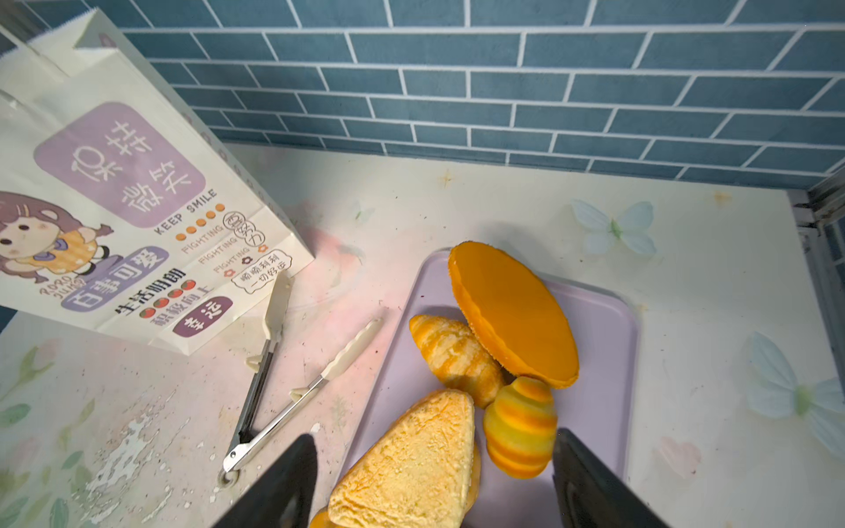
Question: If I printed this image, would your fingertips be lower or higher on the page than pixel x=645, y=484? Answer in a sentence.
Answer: In the image, the fingertips appear higher than pixel x=645, y=484.

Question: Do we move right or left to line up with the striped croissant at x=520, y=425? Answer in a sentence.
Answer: In the photo, the striped croissant at x=520, y=425 is found to the right of the gripper.

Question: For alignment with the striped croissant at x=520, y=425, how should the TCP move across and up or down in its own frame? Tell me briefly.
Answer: It's 8.5 centimeters to the right and 14.6 centimeters down.

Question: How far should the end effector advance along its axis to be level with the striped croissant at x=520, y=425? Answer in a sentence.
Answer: The gripper's remaining advance to be level with the striped croissant at x=520, y=425 is 12.2 centimeters.

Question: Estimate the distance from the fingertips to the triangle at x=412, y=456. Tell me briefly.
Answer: The triangle at x=412, y=456 lies roughly 19.9 centimeters from the fingertips.

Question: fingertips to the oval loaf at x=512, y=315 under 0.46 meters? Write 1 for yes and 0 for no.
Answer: 1

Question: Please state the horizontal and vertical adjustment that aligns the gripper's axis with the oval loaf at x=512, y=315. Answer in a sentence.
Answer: Move the gripper 8.9 centimeters to the right and 8.6 centimeters down.

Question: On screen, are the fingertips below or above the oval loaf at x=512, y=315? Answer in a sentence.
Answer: In the image, the fingertips are below the oval loaf at x=512, y=315.

